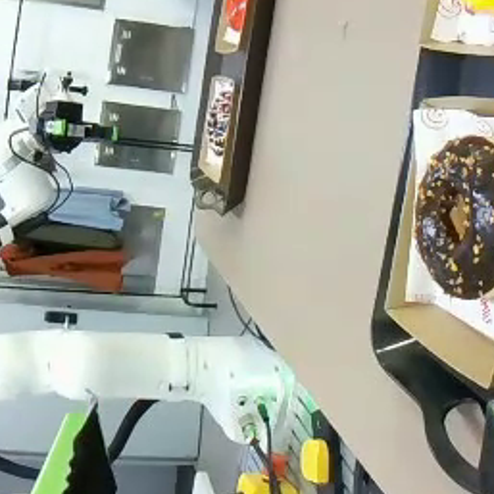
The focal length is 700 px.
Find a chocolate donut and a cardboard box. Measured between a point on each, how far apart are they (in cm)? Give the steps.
Chocolate donut: pixel (475, 193), depth: about 36.9 cm
Cardboard box: pixel (479, 358), depth: about 36.3 cm
Gap in the image plane: about 9.0 cm
Depth gap = 36.9 - 36.3 = 0.6 cm
Distance = sqrt(gap in the image plane^2 + depth gap^2) = sqrt(9.0^2 + 0.6^2) = 9.0 cm
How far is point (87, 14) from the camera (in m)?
3.87
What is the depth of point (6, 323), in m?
4.17
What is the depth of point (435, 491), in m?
0.45
